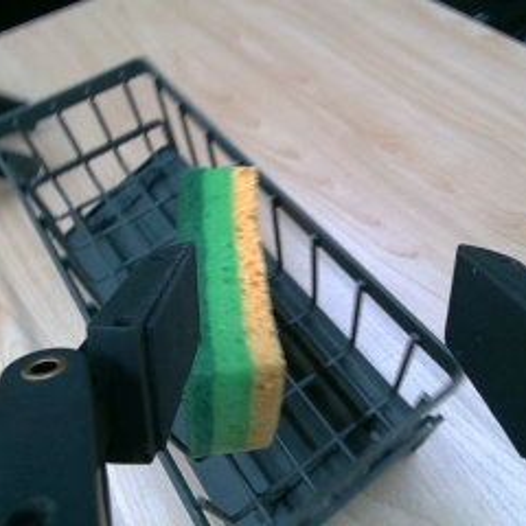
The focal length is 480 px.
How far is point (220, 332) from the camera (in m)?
0.140
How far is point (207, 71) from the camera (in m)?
0.416
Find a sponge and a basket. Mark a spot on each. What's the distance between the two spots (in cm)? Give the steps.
Sponge: at (233, 391), depth ≈ 13.4 cm
Basket: at (110, 145), depth ≈ 28.1 cm
Gap across the image ≈ 13.8 cm
Depth gap = 28.1 − 13.4 = 14.7 cm
Straight-line distance = √(gap across the image² + depth gap²) = √(13.8² + 14.7²) = 20.2 cm
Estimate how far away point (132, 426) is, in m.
0.072
